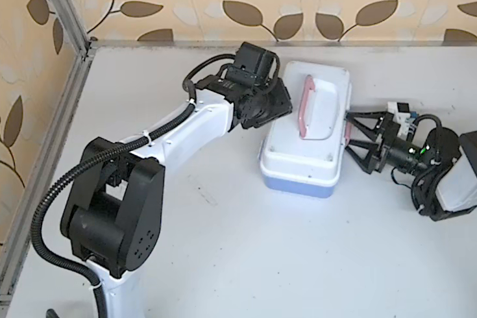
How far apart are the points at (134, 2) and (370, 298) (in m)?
0.835
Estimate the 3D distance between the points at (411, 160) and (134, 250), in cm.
56.6
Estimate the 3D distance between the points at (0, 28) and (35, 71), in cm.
16.4
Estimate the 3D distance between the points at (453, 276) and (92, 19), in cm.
101.0
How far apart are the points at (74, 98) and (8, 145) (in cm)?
22.6
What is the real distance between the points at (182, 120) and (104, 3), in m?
0.702
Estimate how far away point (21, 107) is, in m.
1.009
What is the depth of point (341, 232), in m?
0.931
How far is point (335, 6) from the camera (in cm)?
117.9
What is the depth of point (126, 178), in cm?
54.9
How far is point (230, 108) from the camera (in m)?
0.662
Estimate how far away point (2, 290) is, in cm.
89.0
